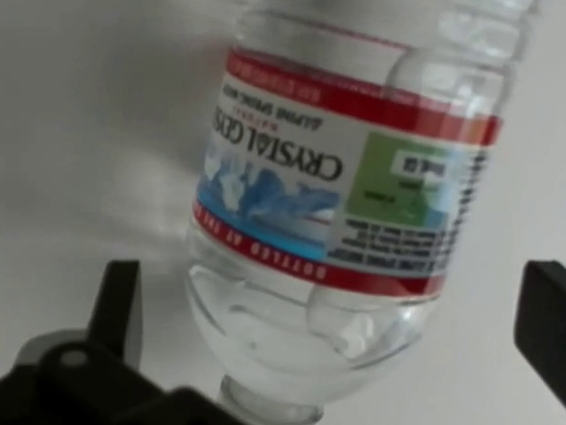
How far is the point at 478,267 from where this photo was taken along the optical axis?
245 millimetres

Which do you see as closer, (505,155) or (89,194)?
(89,194)

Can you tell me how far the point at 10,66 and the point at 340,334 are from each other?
0.338 feet

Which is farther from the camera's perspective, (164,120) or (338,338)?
(164,120)

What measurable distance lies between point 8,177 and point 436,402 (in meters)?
0.17

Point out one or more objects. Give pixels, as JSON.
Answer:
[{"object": "plastic water bottle", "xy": [348, 169]}]

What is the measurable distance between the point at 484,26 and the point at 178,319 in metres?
0.12

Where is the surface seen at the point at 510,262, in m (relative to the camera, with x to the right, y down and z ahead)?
(0.076, 0.017, 0.249)

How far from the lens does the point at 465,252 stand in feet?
0.79

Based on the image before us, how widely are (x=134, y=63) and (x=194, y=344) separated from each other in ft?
0.29

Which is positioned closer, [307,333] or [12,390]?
[12,390]

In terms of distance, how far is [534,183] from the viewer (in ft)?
0.79

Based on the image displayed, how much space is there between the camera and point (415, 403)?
0.26 metres

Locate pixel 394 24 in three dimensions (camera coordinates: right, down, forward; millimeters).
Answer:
(22, -37, 140)

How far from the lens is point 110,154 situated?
0.19 meters

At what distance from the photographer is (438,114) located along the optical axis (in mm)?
146

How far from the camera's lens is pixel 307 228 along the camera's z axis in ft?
0.50

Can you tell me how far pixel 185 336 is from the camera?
21.5 cm
